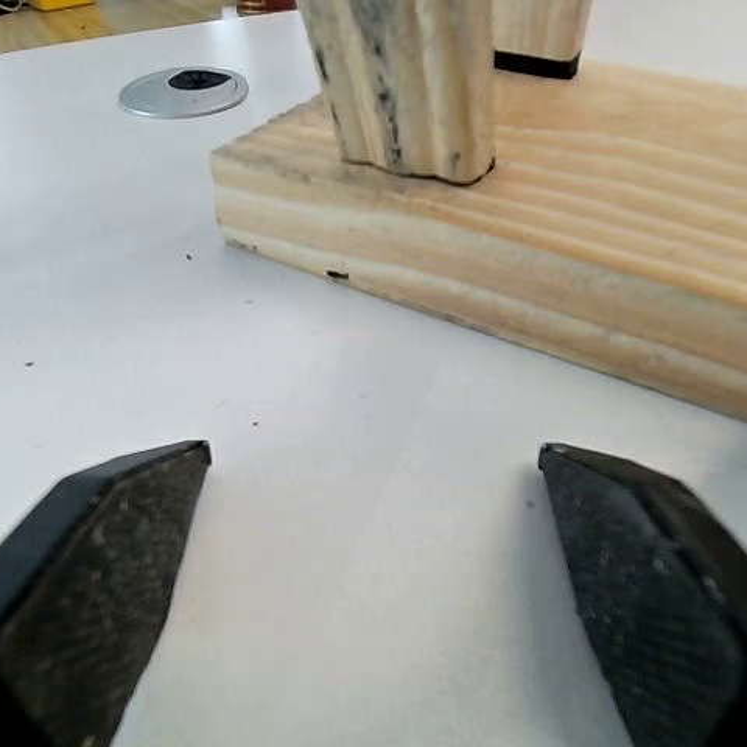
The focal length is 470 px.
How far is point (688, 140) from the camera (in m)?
0.143
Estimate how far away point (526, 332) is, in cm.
12.6
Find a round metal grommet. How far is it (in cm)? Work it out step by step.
Position in the image: (181, 94)
Endpoints: (119, 93), (246, 93)
Span in pixels = 246 - 119 = 127 px
Real span ≈ 6.5 cm
Distance from the camera = focal length · real span / span in pixels = 470 · 6.5 / 127 = 24.1 cm
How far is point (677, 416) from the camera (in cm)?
11.4
